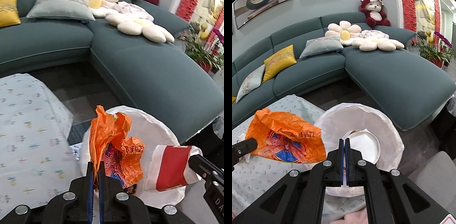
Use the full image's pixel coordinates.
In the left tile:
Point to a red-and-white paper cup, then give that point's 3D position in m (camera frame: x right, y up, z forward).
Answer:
[171, 168], at (0.090, -0.082, 0.208)

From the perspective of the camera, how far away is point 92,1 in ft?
3.692

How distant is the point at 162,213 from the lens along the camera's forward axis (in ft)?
0.204

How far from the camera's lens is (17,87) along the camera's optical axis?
1.250 feet

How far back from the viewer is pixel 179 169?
19.7cm

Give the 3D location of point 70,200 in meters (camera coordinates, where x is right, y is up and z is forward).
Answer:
(-0.021, -0.046, 0.068)

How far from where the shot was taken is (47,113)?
1.151 ft

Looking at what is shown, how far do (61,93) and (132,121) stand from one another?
75.5 centimetres

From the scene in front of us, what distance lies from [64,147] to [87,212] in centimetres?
25.8

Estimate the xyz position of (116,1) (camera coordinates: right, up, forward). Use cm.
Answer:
(7.7, 109.5, 124.9)

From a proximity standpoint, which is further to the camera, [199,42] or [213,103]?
[199,42]

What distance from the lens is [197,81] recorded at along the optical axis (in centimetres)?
80.4

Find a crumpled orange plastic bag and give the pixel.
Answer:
(118, 146)

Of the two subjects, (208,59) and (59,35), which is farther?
(208,59)

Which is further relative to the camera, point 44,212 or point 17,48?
point 17,48

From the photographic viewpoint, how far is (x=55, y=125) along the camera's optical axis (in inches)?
13.17

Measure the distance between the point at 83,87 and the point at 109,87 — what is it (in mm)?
202

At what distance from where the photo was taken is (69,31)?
82.0 centimetres

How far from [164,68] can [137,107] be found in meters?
0.269
